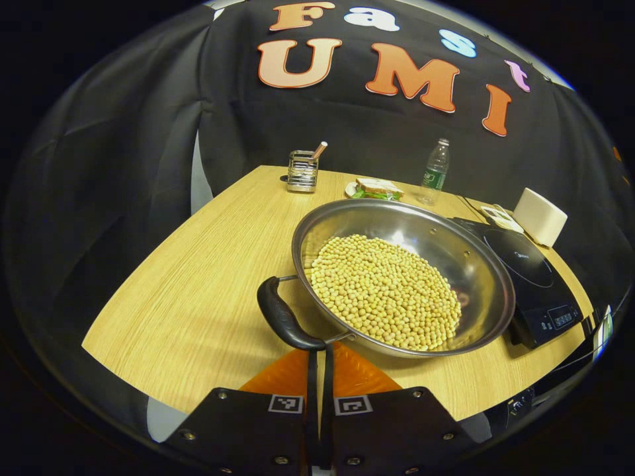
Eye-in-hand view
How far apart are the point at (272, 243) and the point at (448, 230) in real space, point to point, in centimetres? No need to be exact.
approx. 29cm
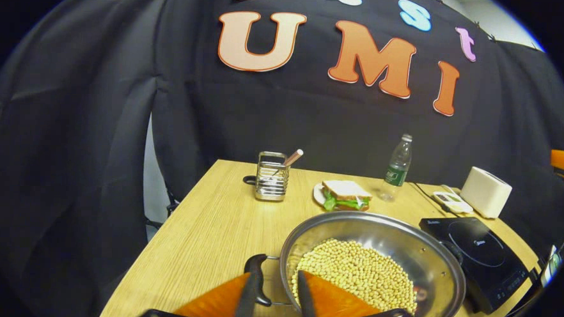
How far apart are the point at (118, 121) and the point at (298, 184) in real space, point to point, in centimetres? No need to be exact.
approx. 65cm
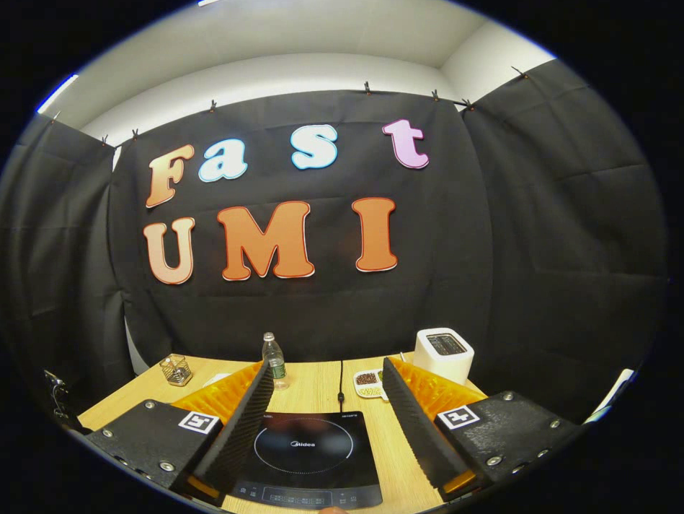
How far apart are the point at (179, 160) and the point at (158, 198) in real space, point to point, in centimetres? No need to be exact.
approx. 21cm
